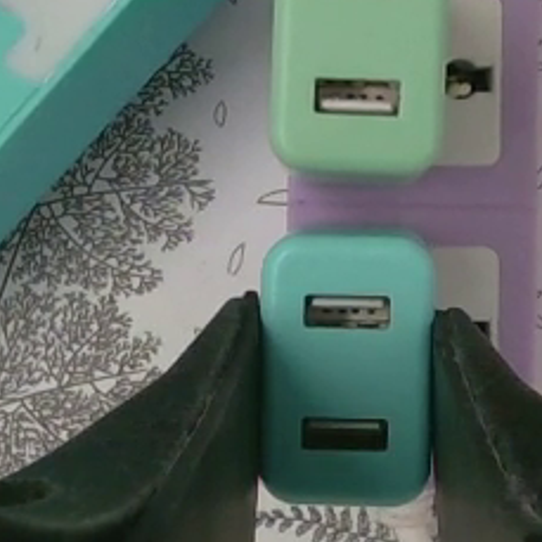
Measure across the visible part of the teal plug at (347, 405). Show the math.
True span ≈ 3.9 cm
Opposite edges: (347, 235), (347, 502)
Span in pixels = 502 - 235 = 267 px
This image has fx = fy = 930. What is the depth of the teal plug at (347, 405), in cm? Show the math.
Depth = focal length * true span / span in pixels = 930 * 3.9 / 267 = 13.6 cm
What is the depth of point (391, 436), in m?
0.137
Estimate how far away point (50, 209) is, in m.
0.212
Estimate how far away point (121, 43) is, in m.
0.171
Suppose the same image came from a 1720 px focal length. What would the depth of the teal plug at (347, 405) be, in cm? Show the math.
Depth = focal length * true span / span in pixels = 1720 * 3.9 / 267 = 25.1 cm
